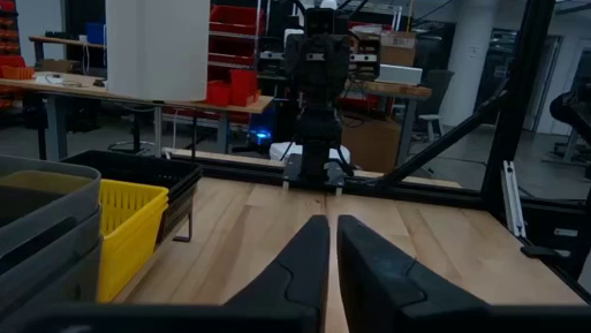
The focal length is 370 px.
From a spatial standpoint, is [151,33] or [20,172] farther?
[151,33]

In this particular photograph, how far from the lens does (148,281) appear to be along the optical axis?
421 mm

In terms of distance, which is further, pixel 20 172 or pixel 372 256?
pixel 20 172

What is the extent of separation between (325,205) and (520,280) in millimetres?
341

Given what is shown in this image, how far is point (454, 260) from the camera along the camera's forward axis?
0.55 m

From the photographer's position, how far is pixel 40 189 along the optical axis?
0.926 feet

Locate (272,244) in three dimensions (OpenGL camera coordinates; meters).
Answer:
(-0.033, -0.113, -0.536)

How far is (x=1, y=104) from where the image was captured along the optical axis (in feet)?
12.00

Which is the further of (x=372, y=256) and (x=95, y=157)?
(x=95, y=157)

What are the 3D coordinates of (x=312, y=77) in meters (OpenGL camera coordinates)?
(0.026, 0.133, -0.560)

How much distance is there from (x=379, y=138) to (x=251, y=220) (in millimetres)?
2078

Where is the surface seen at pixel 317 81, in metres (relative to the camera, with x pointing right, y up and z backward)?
(0.033, 0.128, -0.563)

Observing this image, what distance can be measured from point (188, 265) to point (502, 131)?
0.64 m

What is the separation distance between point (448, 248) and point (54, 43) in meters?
4.07

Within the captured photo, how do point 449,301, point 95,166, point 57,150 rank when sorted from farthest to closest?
1. point 57,150
2. point 95,166
3. point 449,301

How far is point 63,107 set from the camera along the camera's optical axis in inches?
109.70

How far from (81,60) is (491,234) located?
3.98m

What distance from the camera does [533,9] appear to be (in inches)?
26.35

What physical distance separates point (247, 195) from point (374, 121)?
2.02 meters

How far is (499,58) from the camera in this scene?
4.66 metres

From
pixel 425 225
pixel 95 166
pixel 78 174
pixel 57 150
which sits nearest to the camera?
pixel 78 174

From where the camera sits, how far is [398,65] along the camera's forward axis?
2.64 m

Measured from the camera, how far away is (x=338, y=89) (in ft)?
1.94
